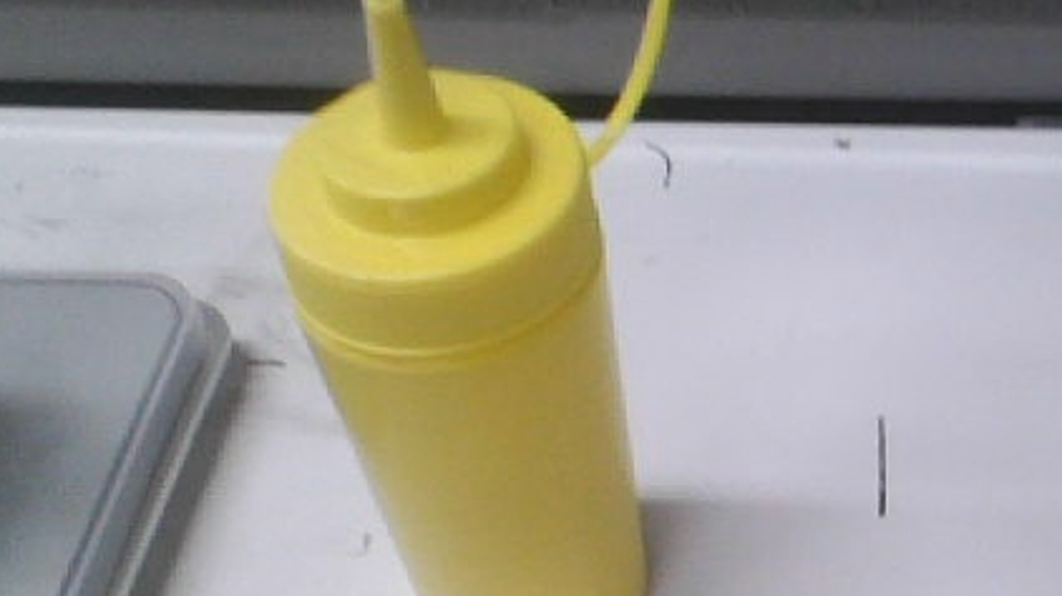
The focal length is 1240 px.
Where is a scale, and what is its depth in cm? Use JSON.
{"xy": [81, 386], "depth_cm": 36.5}
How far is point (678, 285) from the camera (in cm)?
43.4
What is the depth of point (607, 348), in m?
0.265
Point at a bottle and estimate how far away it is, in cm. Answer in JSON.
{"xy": [434, 212], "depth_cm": 21.6}
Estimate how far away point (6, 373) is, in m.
0.369
